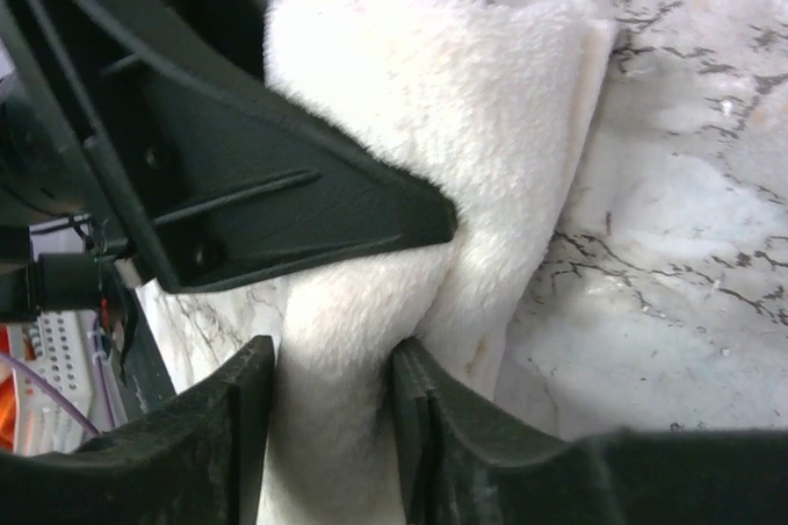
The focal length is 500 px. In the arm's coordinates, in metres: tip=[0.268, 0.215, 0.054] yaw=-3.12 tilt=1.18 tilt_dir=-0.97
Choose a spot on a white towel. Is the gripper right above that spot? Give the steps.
White towel: at (456, 81)
Where the gripper would land: (429, 335)
Error right in the picture ~ 0.049 m
Error up in the picture ~ 0.062 m
Picture right, in the arm's axes = (cos(yaw), sin(yaw)) = (cos(-3.12), sin(-3.12)) = (-1.000, -0.022)
Picture up, in the arm's axes = (-sin(yaw), cos(yaw)) = (0.022, -1.000)
Move = error right * picture right + error up * picture up = 0.049 * (-1.000, -0.022) + 0.062 * (0.022, -1.000) = (-0.048, -0.063) m
Goal = tip + move = (0.268, 0.215) + (-0.048, -0.063) = (0.220, 0.152) m
Distance to move = sqrt((-0.048)**2 + (-0.063)**2) = 0.079 m
Lined up (within 0.02 m)? 0.079 >= 0.02, so no
